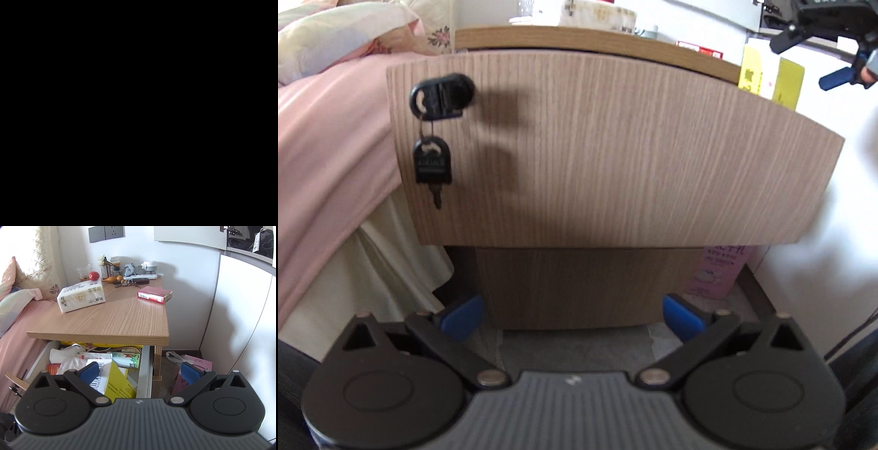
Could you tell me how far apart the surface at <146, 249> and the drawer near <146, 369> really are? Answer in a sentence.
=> Measured in 3D, the distance from the surface at <146, 249> to the drawer near <146, 369> is 51.1 cm.
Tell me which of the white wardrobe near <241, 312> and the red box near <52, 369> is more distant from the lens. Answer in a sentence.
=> Of the white wardrobe near <241, 312> and the red box near <52, 369>, the more distant from the viewpoint is the white wardrobe.
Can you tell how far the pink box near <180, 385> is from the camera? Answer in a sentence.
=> The pink box near <180, 385> lies at roughly 55.2 cm from the camera.
